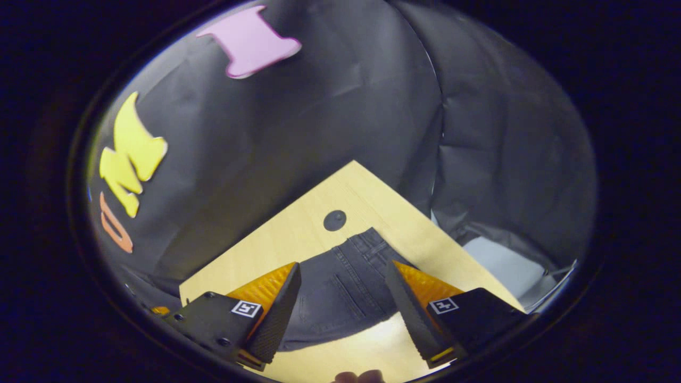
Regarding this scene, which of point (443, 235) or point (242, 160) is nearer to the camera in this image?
point (443, 235)

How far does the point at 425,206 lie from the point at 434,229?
76.2 centimetres

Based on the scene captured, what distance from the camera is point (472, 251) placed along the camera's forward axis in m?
0.731

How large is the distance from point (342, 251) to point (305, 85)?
1.327 ft

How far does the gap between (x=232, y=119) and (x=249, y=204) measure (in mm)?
263

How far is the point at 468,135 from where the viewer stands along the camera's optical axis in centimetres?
48.1

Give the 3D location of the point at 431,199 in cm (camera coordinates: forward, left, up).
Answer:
(89.3, -52.2, -1.9)

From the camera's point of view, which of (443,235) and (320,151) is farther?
(320,151)

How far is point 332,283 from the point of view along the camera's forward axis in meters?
0.250

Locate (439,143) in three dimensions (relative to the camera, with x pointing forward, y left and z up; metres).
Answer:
(0.598, -0.410, 0.252)

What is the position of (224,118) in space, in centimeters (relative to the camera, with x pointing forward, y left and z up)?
(26.3, 24.9, 18.7)

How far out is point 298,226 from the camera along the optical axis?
0.405 m

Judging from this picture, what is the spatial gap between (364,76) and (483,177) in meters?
0.678

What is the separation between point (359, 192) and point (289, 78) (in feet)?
1.124

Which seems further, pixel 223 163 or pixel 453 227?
pixel 453 227

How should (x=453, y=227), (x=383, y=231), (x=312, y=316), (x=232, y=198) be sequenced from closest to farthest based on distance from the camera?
(x=312, y=316), (x=383, y=231), (x=232, y=198), (x=453, y=227)

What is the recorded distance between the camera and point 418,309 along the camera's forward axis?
0.218 feet

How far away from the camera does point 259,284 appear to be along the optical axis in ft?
0.319

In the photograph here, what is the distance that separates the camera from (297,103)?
0.326 m

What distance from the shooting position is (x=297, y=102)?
12.75 inches

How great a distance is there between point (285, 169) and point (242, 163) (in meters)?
0.116

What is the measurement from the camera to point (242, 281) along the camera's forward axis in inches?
13.96

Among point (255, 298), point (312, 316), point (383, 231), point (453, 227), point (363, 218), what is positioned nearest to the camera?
point (255, 298)
